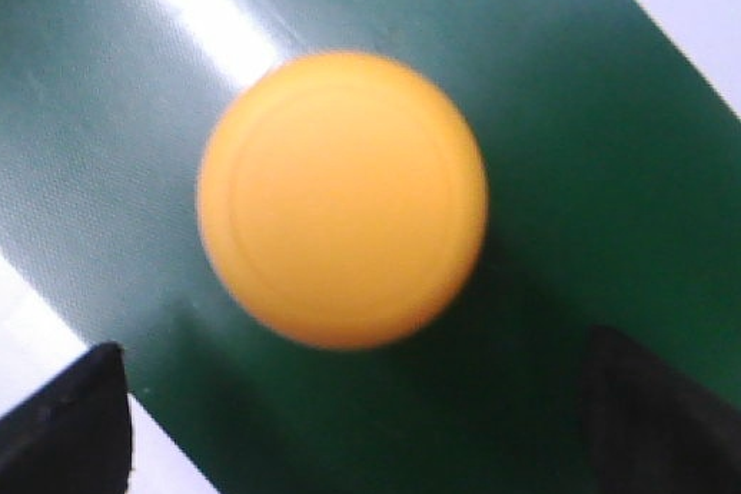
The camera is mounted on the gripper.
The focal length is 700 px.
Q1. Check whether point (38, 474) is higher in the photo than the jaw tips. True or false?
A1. False.

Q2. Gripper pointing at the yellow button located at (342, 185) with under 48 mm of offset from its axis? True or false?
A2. True.

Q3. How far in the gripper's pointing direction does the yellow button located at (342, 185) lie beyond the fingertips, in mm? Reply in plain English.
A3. 5 mm forward.

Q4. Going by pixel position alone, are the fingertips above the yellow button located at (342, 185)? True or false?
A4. False.

